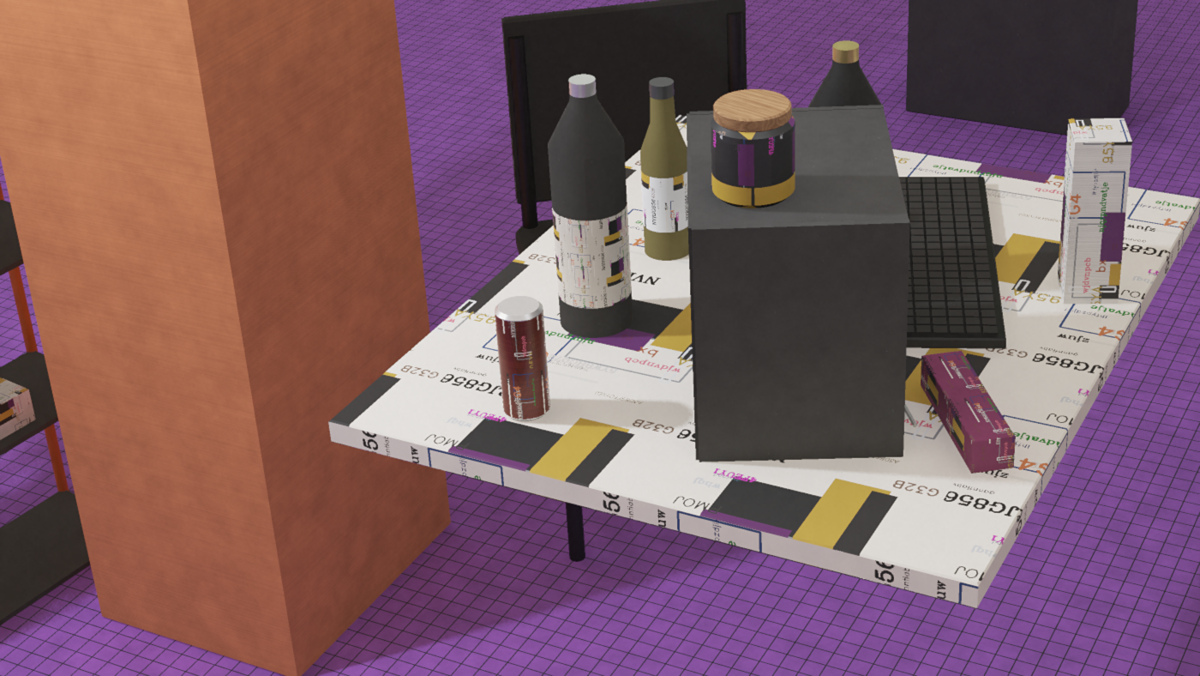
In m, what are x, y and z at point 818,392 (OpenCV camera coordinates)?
(0.227, 0.057, 2.076)

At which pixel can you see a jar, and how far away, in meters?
(753, 148), 1.982 meters

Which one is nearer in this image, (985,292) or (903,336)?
(903,336)

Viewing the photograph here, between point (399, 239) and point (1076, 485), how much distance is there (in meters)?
1.300

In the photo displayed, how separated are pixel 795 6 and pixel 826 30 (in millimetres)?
210

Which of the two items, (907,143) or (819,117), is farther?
(907,143)

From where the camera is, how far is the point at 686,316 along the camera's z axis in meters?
2.400

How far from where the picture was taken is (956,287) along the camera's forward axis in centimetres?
239.1

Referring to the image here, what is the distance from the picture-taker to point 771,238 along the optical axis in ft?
6.522

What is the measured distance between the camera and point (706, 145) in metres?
2.160

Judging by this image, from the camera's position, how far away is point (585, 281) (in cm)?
232.9

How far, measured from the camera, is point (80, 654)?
10.855ft

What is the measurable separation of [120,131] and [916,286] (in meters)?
1.161

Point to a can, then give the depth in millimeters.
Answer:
(522, 358), 2168 millimeters

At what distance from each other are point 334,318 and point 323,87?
371 mm

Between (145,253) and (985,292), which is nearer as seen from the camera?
(985,292)

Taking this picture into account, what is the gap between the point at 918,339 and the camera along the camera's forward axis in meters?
2.299

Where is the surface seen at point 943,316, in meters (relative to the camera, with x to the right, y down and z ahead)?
(0.402, -0.025, 2.334)

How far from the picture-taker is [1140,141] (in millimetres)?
4823
